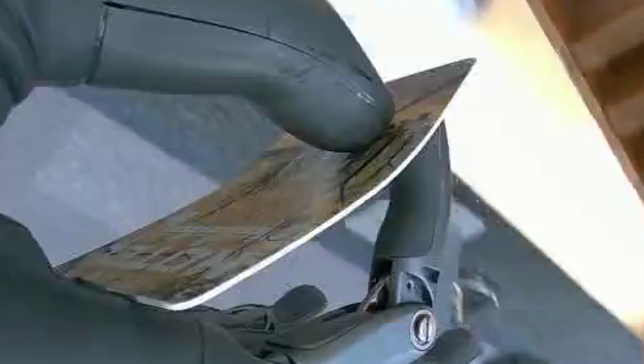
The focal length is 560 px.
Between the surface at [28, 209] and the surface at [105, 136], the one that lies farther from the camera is the surface at [28, 209].
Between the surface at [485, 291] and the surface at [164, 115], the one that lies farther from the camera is the surface at [485, 291].
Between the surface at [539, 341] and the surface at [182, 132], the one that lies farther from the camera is the surface at [539, 341].
